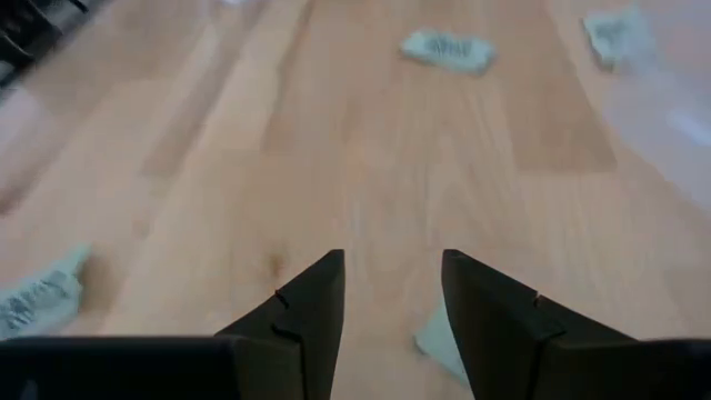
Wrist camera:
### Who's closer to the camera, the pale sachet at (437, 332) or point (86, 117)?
the pale sachet at (437, 332)

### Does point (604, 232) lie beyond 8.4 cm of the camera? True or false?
true

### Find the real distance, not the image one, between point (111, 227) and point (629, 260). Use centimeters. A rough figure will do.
25 cm

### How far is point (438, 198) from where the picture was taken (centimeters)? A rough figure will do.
18 cm

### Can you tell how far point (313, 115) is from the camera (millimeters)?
226 mm

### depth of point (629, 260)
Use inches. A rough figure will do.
6 in

